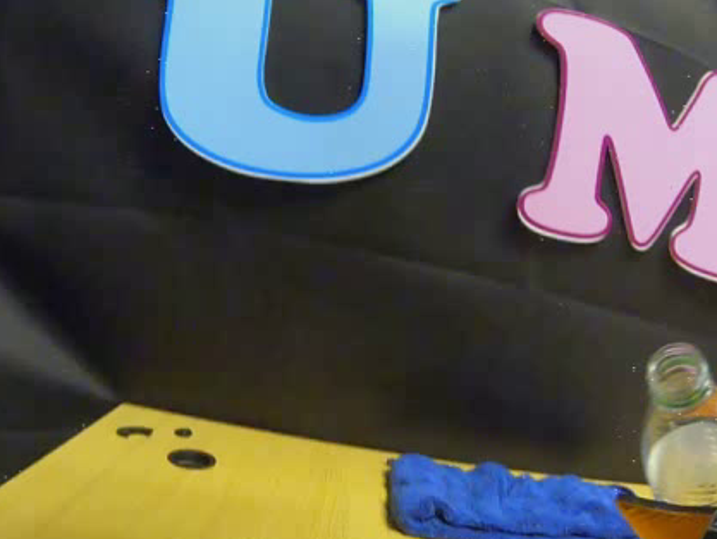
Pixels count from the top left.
What is the distance between the blue cloth at (509, 505) and the point at (143, 21), measured point to point? (Unit: cm) Leave out the unit. 72.1
Estimate the camera's range to the blue cloth at (509, 505). (Unit: cm) Leave out the unit. 52.9
the camera and the point at (508, 341) less than 90cm apart? Yes.
How far is the point at (267, 78) from where the picture was taken? (Unit: cm) Leave out the unit. 56.2
What's the depth to the point at (614, 508)? (Unit: cm) Leave out the unit. 51.8
